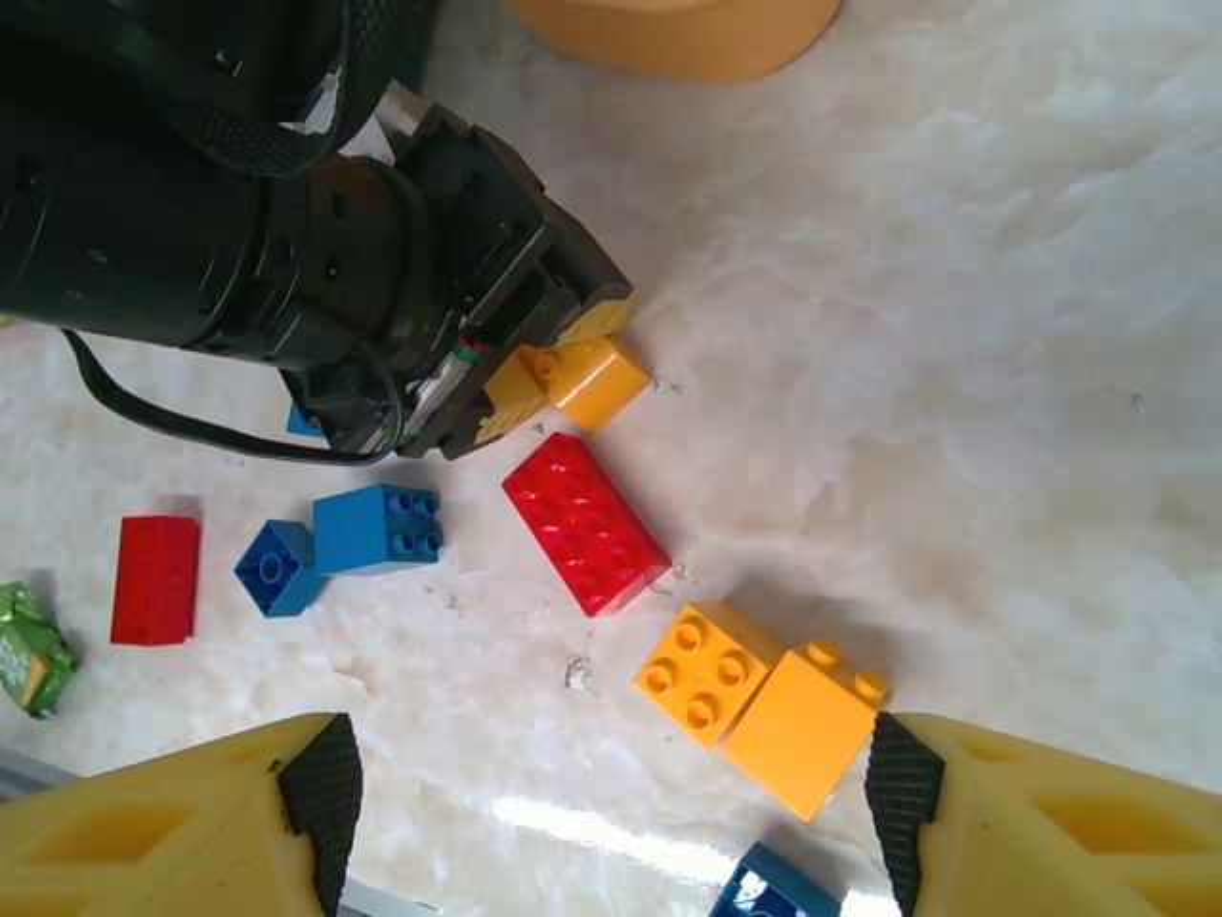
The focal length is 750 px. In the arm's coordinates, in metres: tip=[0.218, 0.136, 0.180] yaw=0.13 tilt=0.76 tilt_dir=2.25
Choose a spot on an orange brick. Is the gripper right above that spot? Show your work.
Orange brick: pixel (808, 721)
Spot straight below the gripper: (832, 661)
Offset right in the image: about -0.006 m
Offset up in the image: about -0.016 m
Image right, in the arm's axes = (cos(yaw), sin(yaw)) = (cos(0.13), sin(0.13)) = (0.992, 0.130)
Image up, in the arm's axes = (-sin(yaw), cos(yaw)) = (-0.130, 0.992)
Move = offset right * image right + offset up * image up = -0.006 * (0.992, 0.130) + (-0.016) * (-0.130, 0.992) = (-0.004, -0.017) m
New position = tip + move = (0.218, 0.136) + (-0.004, -0.017) = (0.214, 0.119) m
Length of the move = sqrt((-0.004)^2 + (-0.017)^2) = 0.017 m
Lined up (within 0.02 m)? 0.017 < 0.02, so yes
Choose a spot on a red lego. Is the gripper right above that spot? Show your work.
Red lego: pixel (587, 530)
Spot straight below the gripper: (832, 661)
Offset right in the image: about -0.083 m
Offset up in the image: about 0.043 m
Image right, in the arm's axes = (cos(yaw), sin(yaw)) = (cos(0.13), sin(0.13)) = (0.992, 0.130)
Image up, in the arm's axes = (-sin(yaw), cos(yaw)) = (-0.130, 0.992)
Move = offset right * image right + offset up * image up = -0.083 * (0.992, 0.130) + 0.043 * (-0.130, 0.992) = (-0.088, 0.032) m
New position = tip + move = (0.218, 0.136) + (-0.088, 0.032) = (0.130, 0.168) m
Length of the move = sqrt((-0.088)^2 + 0.032^2) = 0.094 m
Lined up (within 0.02 m)? 0.094 >= 0.02, so no
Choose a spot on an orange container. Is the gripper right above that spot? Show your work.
Orange container: pixel (684, 39)
Spot straight below the gripper: (832, 661)
Offset right in the image: about -0.034 m
Offset up in the image: about 0.208 m
Image right, in the arm's axes = (cos(yaw), sin(yaw)) = (cos(0.13), sin(0.13)) = (0.992, 0.130)
Image up, in the arm's axes = (-sin(yaw), cos(yaw)) = (-0.130, 0.992)
Move = offset right * image right + offset up * image up = -0.034 * (0.992, 0.130) + 0.208 * (-0.130, 0.992) = (-0.061, 0.202) m
New position = tip + move = (0.218, 0.136) + (-0.061, 0.202) = (0.157, 0.338) m
Length of the move = sqrt((-0.061)^2 + 0.202^2) = 0.211 m
Lined up (within 0.02 m)? 0.211 >= 0.02, so no
